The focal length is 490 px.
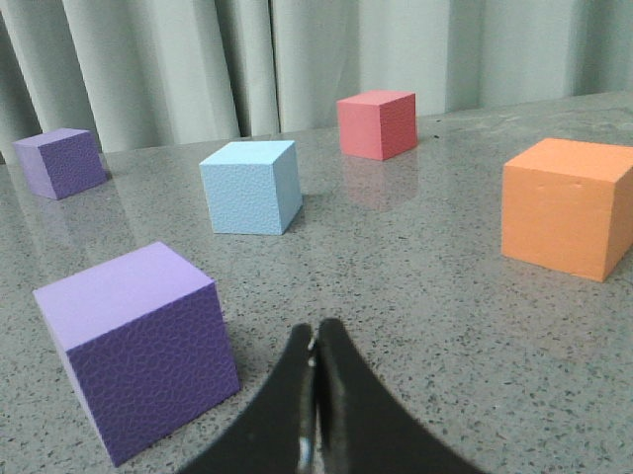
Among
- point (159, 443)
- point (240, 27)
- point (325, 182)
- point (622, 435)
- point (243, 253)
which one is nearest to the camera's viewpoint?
point (622, 435)

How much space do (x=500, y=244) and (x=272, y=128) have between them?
1.410 ft

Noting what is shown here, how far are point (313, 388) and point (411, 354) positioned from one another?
0.17 m

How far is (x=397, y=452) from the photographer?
0.210 ft

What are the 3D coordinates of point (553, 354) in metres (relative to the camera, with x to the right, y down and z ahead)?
(0.113, 0.060, 0.231)

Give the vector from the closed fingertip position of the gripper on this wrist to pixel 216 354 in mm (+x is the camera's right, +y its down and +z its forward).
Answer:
(-46, 25, 101)

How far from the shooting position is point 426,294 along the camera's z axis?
28.5 cm

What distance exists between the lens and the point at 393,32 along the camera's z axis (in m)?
0.65

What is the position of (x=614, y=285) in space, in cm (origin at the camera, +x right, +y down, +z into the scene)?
(16.7, 3.3, 27.2)

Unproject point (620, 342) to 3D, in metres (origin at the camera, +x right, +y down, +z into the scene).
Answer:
(0.145, 0.055, 0.232)

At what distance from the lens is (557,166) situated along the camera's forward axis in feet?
0.91

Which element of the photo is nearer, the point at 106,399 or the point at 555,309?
the point at 106,399

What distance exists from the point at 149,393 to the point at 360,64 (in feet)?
1.89

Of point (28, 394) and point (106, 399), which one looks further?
point (28, 394)

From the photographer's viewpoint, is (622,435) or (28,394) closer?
(622,435)

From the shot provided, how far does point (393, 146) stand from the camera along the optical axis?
0.52 metres

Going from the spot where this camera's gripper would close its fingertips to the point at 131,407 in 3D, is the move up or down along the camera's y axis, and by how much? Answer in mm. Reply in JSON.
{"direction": "down", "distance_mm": 42}

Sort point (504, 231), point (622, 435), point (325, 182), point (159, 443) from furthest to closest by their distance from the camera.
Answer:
point (325, 182) → point (504, 231) → point (159, 443) → point (622, 435)

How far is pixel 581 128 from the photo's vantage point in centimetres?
53.8

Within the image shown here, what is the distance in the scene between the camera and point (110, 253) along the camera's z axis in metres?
0.39

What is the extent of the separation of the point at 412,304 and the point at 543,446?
10.5 centimetres

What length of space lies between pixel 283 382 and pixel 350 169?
0.43 meters

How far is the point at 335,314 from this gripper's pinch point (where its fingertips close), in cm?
16.4

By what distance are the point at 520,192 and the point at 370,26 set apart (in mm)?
448

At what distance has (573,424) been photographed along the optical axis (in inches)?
7.65

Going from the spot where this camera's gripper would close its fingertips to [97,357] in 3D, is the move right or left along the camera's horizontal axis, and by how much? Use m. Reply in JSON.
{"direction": "left", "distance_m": 0.084}

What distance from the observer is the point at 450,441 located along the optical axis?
194 mm
